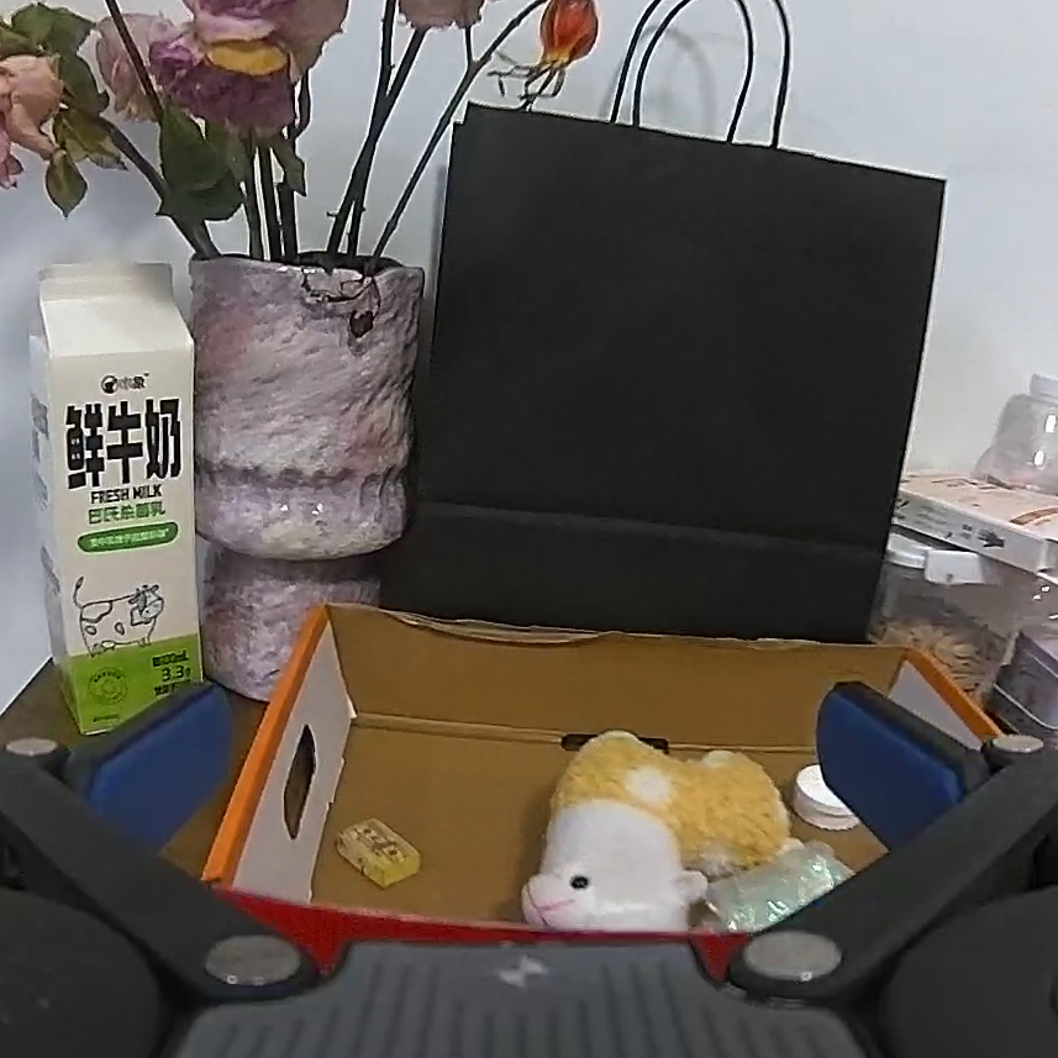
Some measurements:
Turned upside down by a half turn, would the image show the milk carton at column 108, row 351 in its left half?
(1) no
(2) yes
1
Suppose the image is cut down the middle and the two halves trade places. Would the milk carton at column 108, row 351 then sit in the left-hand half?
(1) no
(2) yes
1
